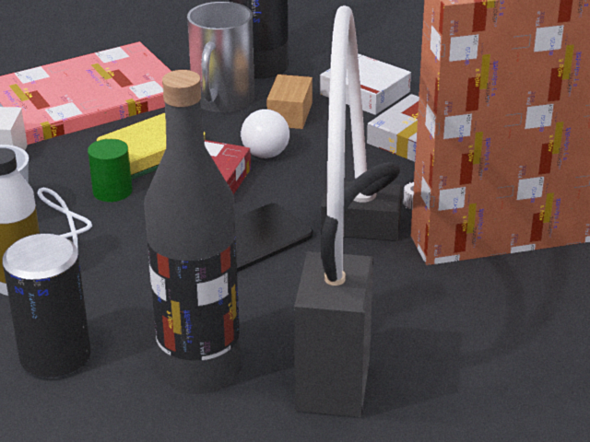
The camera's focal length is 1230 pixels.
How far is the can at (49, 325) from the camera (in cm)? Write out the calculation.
Actual size ≈ 13.2 cm
Opposite edges: (37, 235), (57, 376)
Apparent size = √((57 - 37)² + (376 - 235)²) = 142 px
Distance = focal length · actual size / apparent size = 1230 · 13.2 / 142 = 114.3 cm
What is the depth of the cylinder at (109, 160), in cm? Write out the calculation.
Actual size ≈ 7.0 cm
Opposite edges: (107, 138), (113, 200)
Apparent size = √((113 - 107)² + (200 - 138)²) = 62 px
Distance = focal length · actual size / apparent size = 1230 · 7.0 / 62 = 138.9 cm
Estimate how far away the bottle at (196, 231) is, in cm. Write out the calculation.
Actual size ≈ 7.4 cm
Opposite edges: (147, 234), (234, 229)
Apparent size = √((234 - 147)² + (234 - 229)²) = 87 px
Distance = focal length · actual size / apparent size = 1230 · 7.4 / 87 = 104.6 cm
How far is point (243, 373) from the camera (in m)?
1.133
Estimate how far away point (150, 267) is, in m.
1.060
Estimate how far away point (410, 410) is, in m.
1.092
